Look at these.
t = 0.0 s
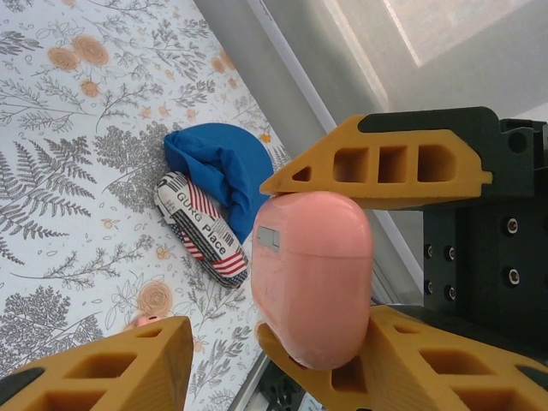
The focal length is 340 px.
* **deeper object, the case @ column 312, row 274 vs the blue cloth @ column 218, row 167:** The blue cloth
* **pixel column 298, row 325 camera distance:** 7.7 cm
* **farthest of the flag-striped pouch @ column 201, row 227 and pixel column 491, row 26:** Pixel column 491, row 26
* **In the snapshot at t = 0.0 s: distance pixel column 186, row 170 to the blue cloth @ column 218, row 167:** 4.5 cm
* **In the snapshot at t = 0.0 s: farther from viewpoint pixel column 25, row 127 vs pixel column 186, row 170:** Pixel column 186, row 170
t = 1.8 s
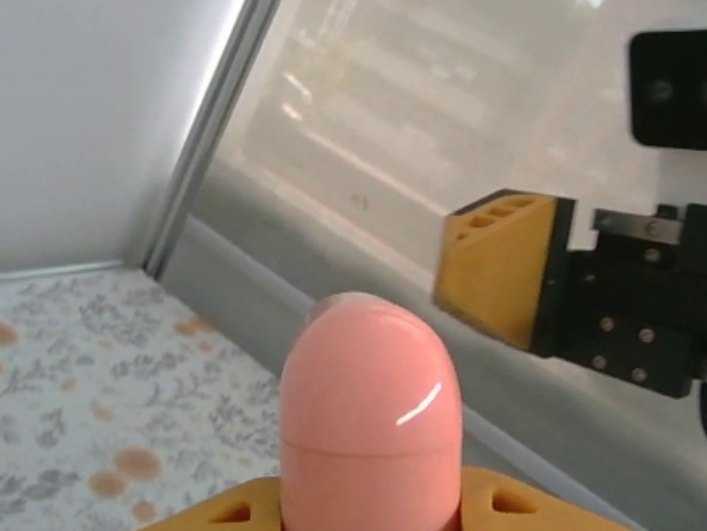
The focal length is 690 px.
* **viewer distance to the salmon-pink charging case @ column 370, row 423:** 7.3 cm
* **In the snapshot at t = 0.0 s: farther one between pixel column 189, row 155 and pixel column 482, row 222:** Pixel column 189, row 155
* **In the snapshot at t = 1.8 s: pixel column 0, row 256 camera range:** 79.8 cm
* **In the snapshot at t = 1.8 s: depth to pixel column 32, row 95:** 71.1 cm
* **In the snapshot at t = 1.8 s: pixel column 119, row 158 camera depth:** 86.5 cm
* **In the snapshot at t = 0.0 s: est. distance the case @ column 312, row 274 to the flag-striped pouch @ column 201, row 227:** 32.5 cm
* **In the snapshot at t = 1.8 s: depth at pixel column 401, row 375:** 7.4 cm
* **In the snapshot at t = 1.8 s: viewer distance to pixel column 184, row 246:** 101.6 cm
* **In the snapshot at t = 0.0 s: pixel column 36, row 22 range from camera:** 36.2 cm
